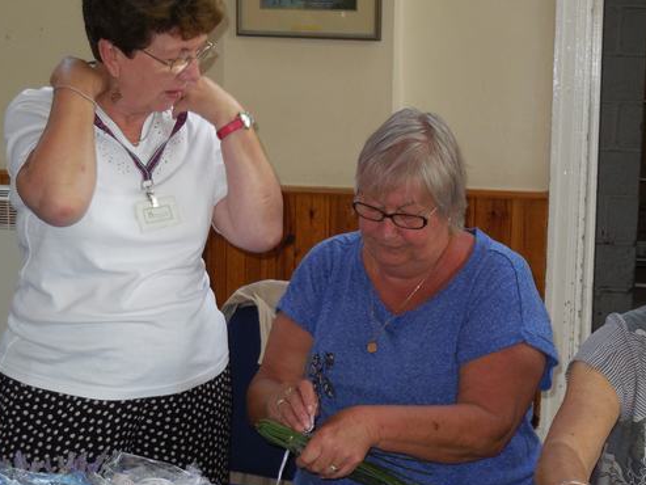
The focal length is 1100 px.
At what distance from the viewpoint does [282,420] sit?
188 cm

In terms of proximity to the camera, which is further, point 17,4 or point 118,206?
point 17,4

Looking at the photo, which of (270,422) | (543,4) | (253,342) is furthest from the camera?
(543,4)

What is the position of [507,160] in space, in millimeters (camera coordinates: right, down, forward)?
(617, -273, 3663)

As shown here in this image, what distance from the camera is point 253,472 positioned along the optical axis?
2.29 metres

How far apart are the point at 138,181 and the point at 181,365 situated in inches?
13.0

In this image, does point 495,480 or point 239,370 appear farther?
point 239,370

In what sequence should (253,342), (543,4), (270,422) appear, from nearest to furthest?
(270,422) → (253,342) → (543,4)

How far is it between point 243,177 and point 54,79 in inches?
15.0

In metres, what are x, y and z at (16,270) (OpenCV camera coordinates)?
(-1.05, 0.10, 3.76)

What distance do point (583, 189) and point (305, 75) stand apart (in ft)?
3.29

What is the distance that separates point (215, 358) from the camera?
2.01 m

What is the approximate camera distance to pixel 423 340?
194 cm

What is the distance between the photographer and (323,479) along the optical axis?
195 cm

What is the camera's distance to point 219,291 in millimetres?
3829

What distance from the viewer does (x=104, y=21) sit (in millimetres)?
1860

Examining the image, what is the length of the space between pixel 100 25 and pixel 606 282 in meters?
2.77

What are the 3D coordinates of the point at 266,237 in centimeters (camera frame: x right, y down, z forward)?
(-11, -1, 211)

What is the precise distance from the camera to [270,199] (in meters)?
2.08

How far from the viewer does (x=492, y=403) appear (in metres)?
1.86

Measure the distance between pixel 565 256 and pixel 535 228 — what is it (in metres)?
0.14

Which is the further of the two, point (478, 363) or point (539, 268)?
point (539, 268)

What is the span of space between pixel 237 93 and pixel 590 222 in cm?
127
